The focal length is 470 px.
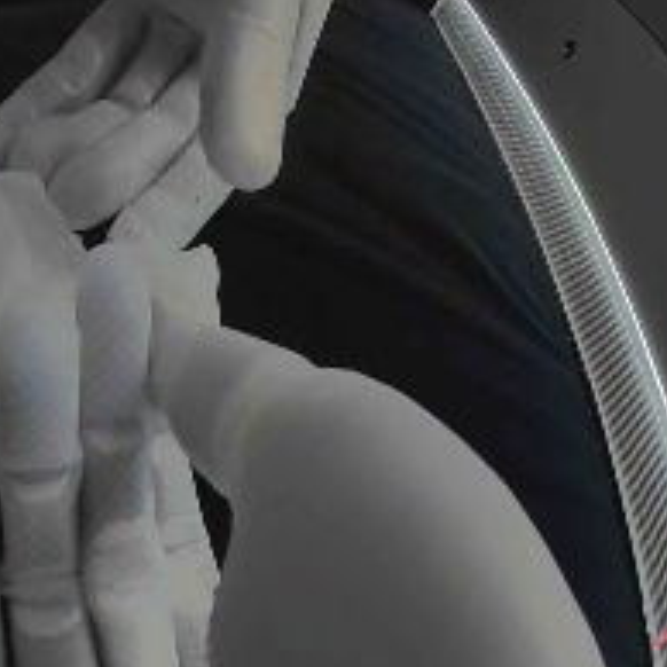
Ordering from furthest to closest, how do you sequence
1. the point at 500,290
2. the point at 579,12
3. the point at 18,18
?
the point at 579,12
the point at 500,290
the point at 18,18

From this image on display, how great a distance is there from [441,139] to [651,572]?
1.284 meters

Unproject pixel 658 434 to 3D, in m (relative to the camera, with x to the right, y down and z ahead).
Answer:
(0.975, 0.191, 1.198)

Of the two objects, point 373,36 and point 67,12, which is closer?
point 67,12

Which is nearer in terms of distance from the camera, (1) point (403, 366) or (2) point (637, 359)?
(1) point (403, 366)

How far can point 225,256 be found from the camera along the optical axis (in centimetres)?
77.6

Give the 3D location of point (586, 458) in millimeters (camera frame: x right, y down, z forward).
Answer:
(703, 245, 1165)

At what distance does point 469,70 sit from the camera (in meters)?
2.337

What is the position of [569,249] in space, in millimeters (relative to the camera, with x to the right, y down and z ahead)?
(854, -270, 1601)

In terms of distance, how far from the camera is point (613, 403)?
4.285 feet

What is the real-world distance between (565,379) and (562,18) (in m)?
1.430

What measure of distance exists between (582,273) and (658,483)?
63.1 cm

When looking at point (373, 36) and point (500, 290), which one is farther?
point (373, 36)

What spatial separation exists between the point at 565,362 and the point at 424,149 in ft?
2.242

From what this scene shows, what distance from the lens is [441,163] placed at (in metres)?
1.496

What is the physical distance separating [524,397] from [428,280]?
0.333 meters

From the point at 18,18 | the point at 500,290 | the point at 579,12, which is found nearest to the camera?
the point at 18,18

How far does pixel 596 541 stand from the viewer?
1.031 meters

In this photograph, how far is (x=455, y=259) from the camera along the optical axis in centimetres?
122.7

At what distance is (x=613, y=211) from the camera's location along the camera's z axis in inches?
61.71

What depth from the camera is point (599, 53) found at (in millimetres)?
1677

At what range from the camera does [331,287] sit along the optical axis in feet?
2.925

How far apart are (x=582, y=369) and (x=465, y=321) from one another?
58.2 cm
